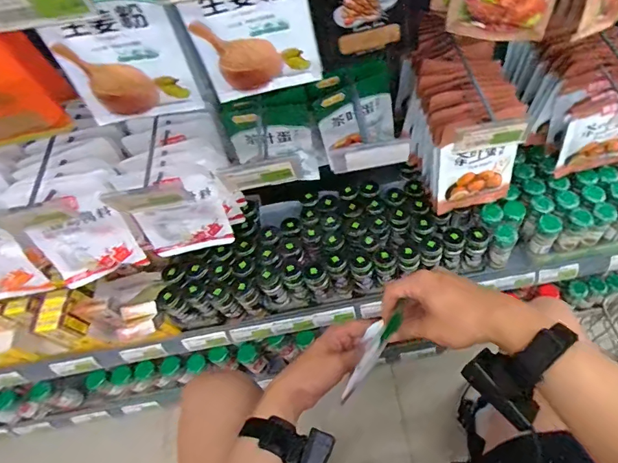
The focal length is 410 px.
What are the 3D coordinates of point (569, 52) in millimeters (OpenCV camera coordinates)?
(389, -267, 552)

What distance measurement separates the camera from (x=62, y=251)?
0.652m

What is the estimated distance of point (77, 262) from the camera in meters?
0.669

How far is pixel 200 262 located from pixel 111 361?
0.264 meters

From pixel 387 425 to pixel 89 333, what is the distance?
680 mm

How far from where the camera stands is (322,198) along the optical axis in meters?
0.821

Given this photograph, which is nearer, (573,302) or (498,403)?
(498,403)

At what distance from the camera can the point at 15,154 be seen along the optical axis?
640 millimetres

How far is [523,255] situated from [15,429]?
3.685 feet

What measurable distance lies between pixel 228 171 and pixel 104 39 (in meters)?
0.186

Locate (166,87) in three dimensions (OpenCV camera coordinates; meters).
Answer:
(-0.164, -0.172, 0.503)

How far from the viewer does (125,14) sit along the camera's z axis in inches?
17.21

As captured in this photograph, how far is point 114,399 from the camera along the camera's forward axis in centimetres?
97.4

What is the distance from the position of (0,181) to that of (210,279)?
329mm

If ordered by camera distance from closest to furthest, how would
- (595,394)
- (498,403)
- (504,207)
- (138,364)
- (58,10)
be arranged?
1. (595,394)
2. (58,10)
3. (498,403)
4. (504,207)
5. (138,364)

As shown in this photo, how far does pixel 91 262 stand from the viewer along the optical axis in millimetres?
673

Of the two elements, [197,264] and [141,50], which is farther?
[197,264]

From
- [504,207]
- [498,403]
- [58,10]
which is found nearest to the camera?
[58,10]

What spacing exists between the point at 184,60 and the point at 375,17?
0.222 metres

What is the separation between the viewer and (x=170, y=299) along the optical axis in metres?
0.757

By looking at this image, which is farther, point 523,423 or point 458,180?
point 458,180

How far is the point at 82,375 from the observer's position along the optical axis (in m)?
0.887

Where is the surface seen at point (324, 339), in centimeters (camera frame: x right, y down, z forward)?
(2.4, 13.5, 53.6)
